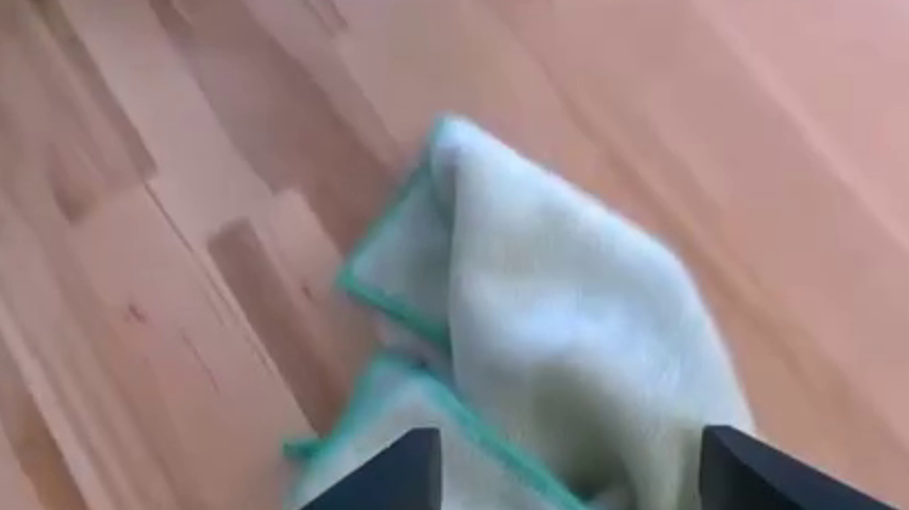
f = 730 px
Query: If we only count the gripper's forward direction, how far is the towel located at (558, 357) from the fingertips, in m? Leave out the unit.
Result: 0.134
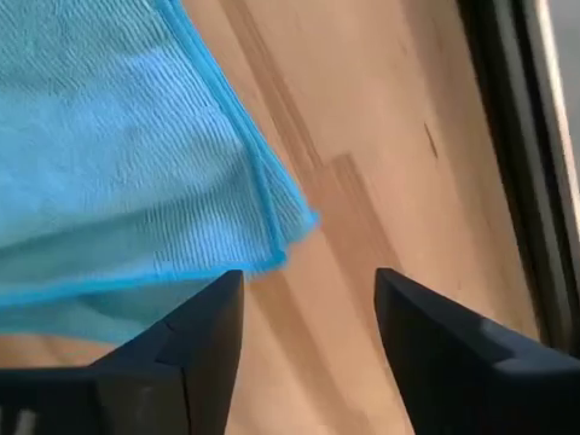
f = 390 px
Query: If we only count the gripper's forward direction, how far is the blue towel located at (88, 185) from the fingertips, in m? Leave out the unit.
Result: 0.052
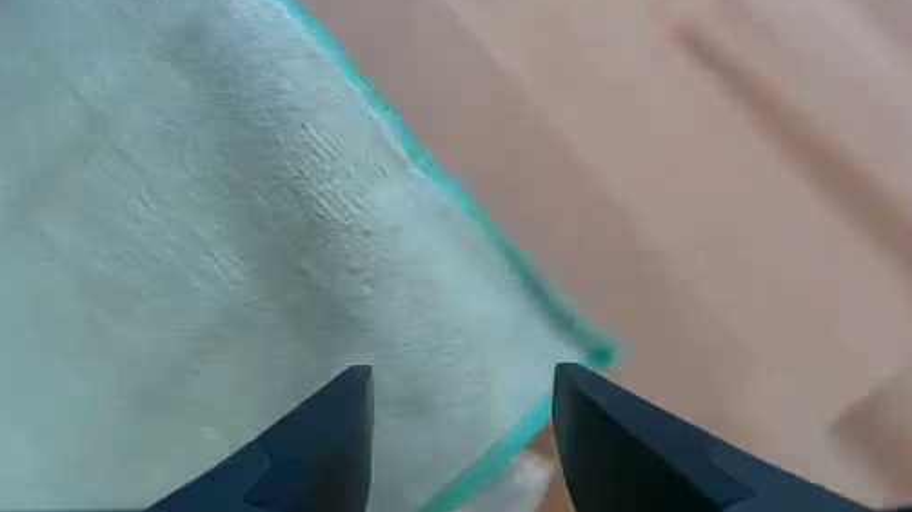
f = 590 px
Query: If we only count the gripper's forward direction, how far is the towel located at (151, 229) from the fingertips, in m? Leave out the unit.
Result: 0.089
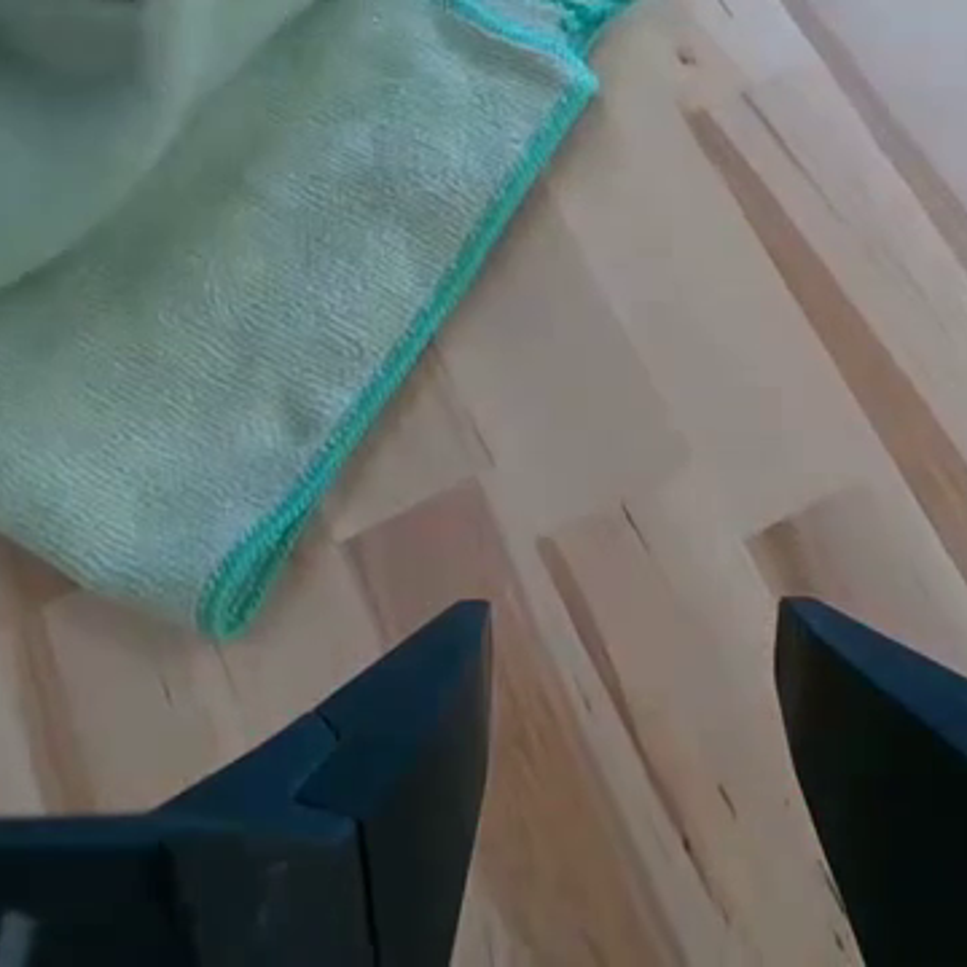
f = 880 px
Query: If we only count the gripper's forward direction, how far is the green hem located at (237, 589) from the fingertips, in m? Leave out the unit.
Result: 0.094
